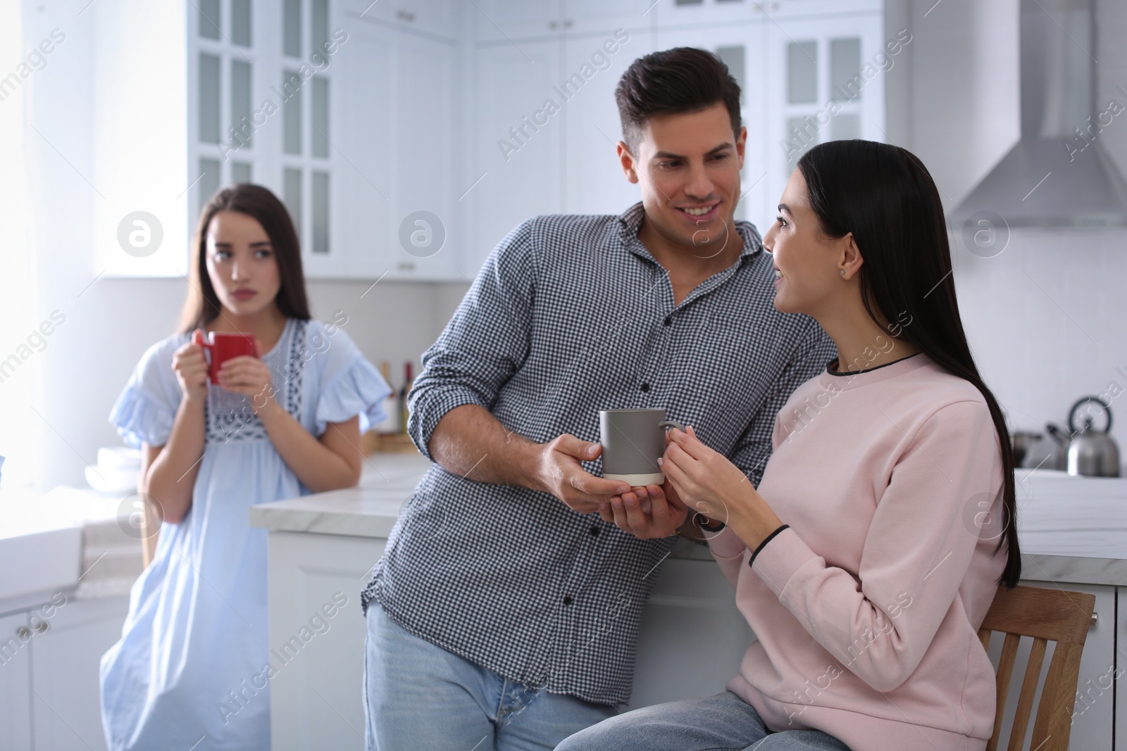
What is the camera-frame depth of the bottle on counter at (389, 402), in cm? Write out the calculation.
Edges: (389, 363), (383, 433)
Actual span parallel to the image plane ≈ 26.7 cm
Apparent span = √((389 − 383)² + (433 − 363)²) = 70 px
Focal length ≈ 980 px
Depth = focal length × actual span ÷ apparent span = 980 × 26.7 ÷ 70 = 373.8 cm
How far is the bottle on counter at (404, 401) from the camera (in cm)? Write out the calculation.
Edges: (410, 360), (400, 433)
Actual span parallel to the image plane ≈ 28.1 cm
Apparent span = √((410 − 400)² + (433 − 360)²) = 74 px
Depth = focal length × actual span ÷ apparent span = 980 × 28.1 ÷ 74 = 372.1 cm
